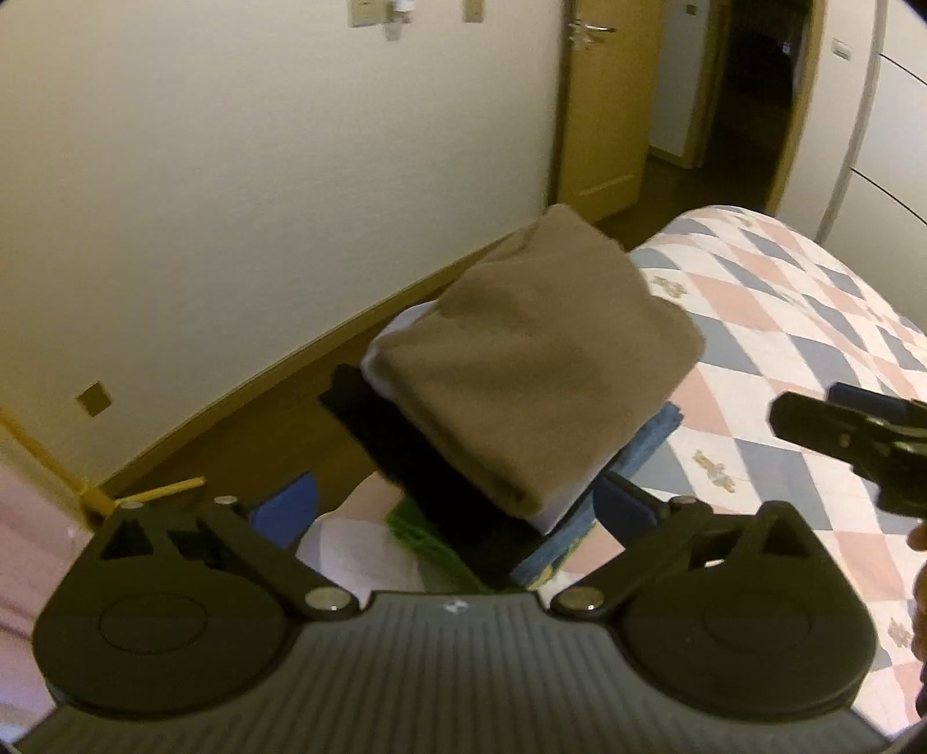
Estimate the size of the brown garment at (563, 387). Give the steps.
True size ≈ 16.7 cm
Opposite edges: (470, 268), (614, 452)
Apparent size = sqrt((614 - 470)^2 + (452 - 268)^2) = 234 px
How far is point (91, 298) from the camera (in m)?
0.767
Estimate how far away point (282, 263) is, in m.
1.165
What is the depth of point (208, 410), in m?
1.227
